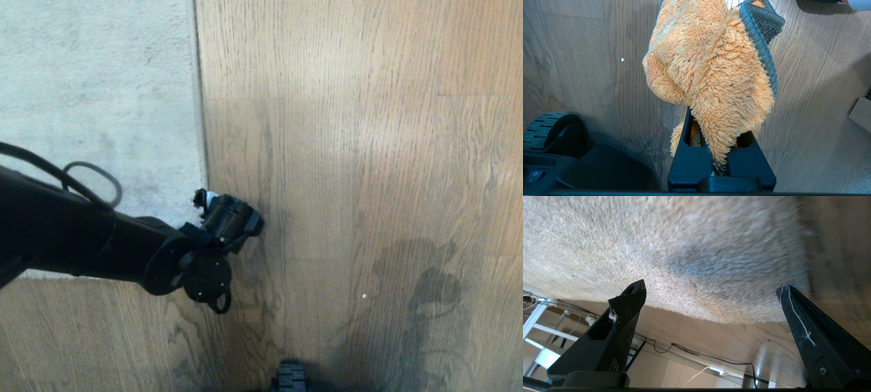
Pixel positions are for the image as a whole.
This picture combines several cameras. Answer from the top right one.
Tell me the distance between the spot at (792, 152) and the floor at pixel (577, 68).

0.624 m

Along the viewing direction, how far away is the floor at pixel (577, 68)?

0.410 m

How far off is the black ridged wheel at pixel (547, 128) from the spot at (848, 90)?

0.710 m

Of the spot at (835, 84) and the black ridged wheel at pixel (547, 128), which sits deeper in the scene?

the spot at (835, 84)

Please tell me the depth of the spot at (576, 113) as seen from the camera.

0.461 m

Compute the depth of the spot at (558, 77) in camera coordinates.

0.421 m

